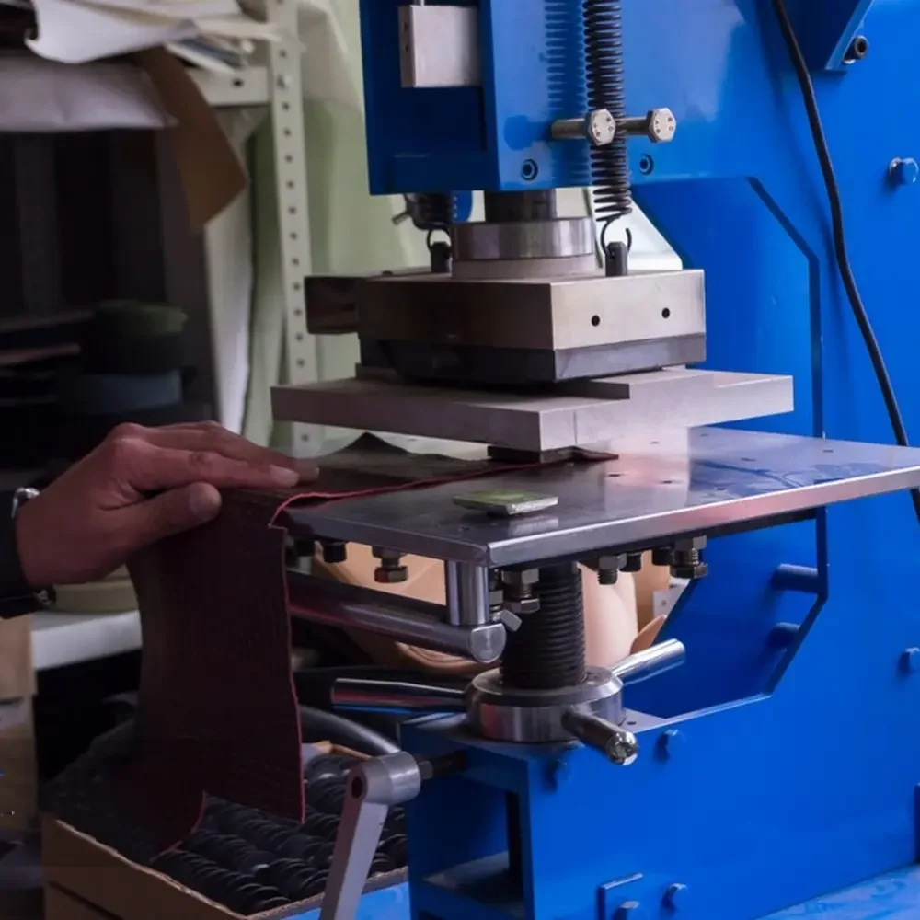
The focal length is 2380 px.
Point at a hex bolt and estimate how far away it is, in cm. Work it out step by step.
Pixel: (587, 128)
Edges: (549, 130), (615, 127)
Span in pixels = √((615 - 549)² + (130 - 127)²) = 66 px
Real span ≈ 4.0 cm
Distance from the camera = focal length · real span / span in pixels = 2380 · 4.0 / 66 = 144.2 cm
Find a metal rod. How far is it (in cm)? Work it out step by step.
Pixel: (391, 616)
Edges: (288, 589), (503, 648)
Span in pixels = √((503 - 288)² + (648 - 589)²) = 223 px
Real span ≈ 13.2 cm
Distance from the camera = focal length · real span / span in pixels = 2380 · 13.2 / 223 = 140.9 cm
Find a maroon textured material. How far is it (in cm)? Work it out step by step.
Pixel: (236, 649)
Edges: (148, 826), (366, 437)
Span in pixels = √((366 - 148)² + (826 - 437)²) = 446 px
Real span ≈ 28.3 cm
Distance from the camera = focal length · real span / span in pixels = 2380 · 28.3 / 446 = 151.0 cm
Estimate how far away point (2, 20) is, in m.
2.09
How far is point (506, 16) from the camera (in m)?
1.46
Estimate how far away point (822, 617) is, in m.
1.59
